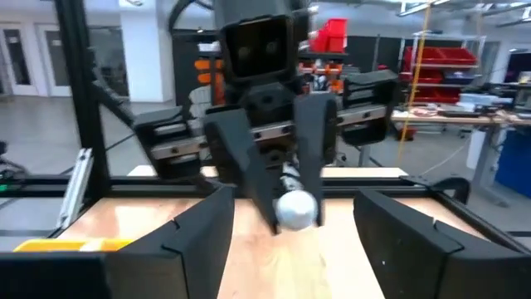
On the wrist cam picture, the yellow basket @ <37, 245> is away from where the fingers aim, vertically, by one hundred sixty-three millimetres down.
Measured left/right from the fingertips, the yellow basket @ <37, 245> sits two hundred eighty-seven millimetres left.
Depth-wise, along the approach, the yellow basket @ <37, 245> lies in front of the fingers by one hundred sixty-two millimetres.
